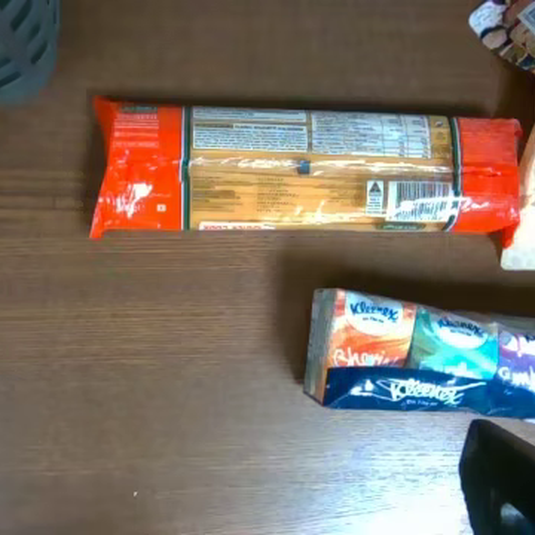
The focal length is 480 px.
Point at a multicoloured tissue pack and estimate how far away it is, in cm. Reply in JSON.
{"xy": [401, 355], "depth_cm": 28.7}
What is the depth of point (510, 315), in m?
0.360
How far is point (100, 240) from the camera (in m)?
0.336
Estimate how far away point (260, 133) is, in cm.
31.3
